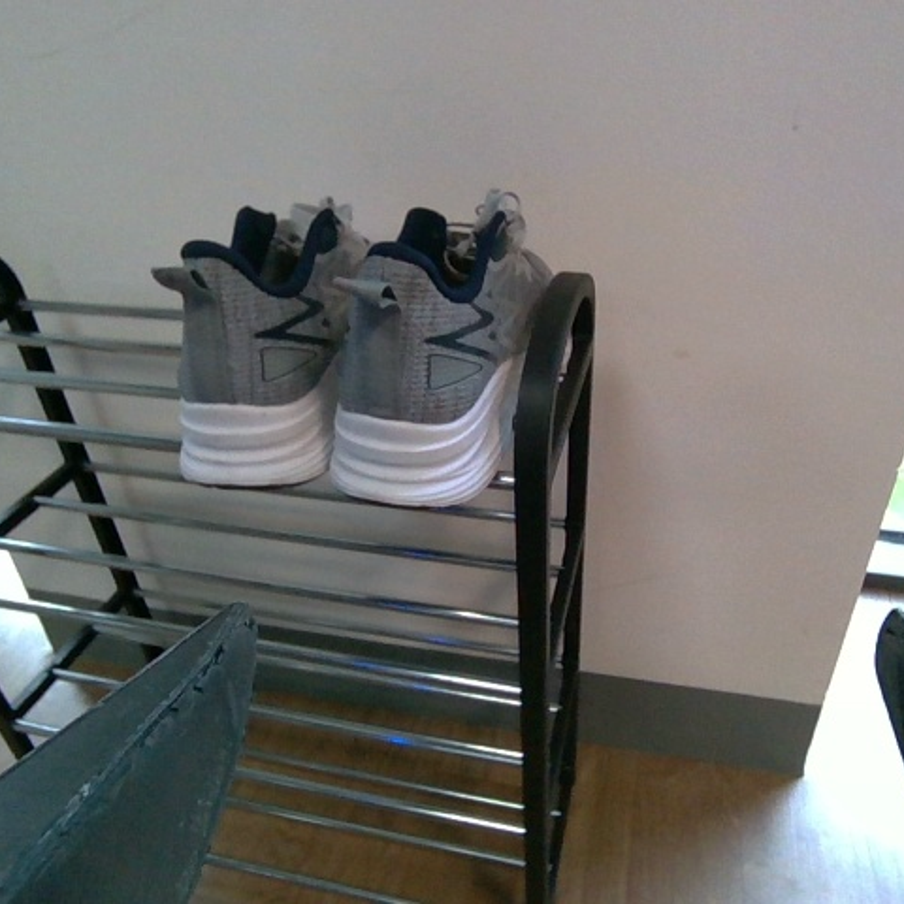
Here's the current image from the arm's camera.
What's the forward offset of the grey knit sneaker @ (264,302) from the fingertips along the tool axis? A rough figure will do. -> 0.27 m.
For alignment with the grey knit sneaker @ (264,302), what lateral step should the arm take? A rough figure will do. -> 0.12 m to the left.
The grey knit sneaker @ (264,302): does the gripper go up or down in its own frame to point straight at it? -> Down.
